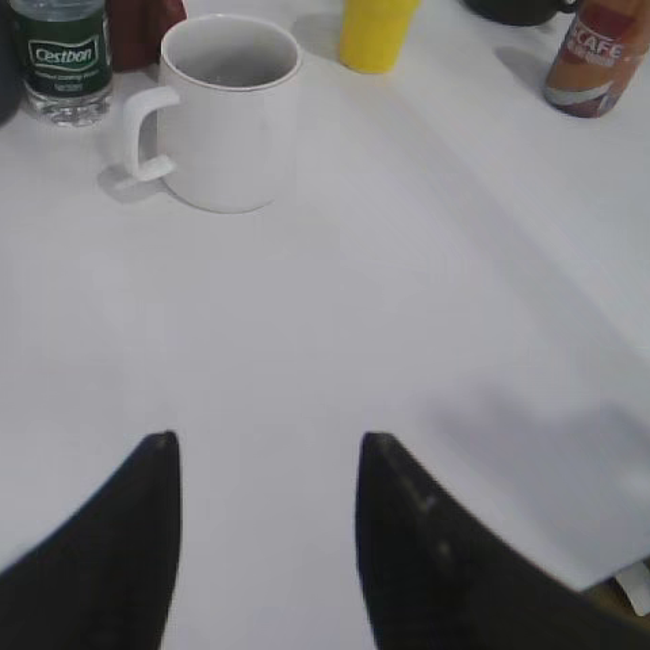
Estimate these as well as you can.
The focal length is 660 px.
Side of the white cup with respect to the end effector: left or right?

left

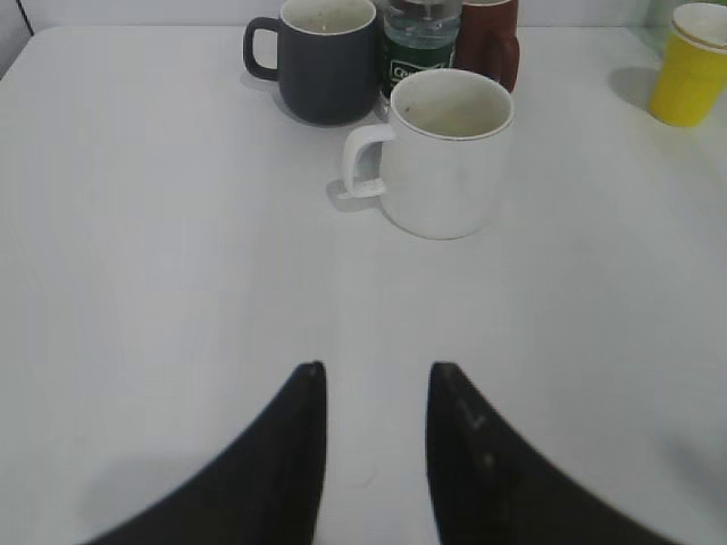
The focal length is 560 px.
Side of the black mug with respect to the end effector: left or right?

left

